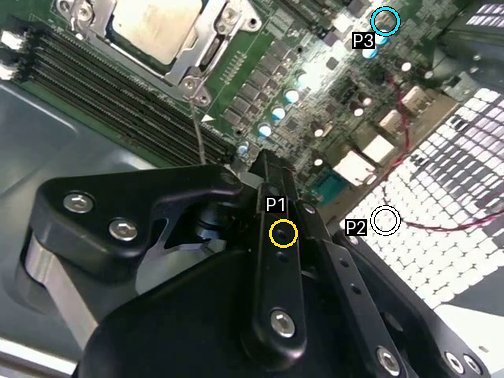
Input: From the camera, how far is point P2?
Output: 7 inches
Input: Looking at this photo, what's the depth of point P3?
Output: 7 inches
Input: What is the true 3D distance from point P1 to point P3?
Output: 6 inches
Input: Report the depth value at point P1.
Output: 4 inches
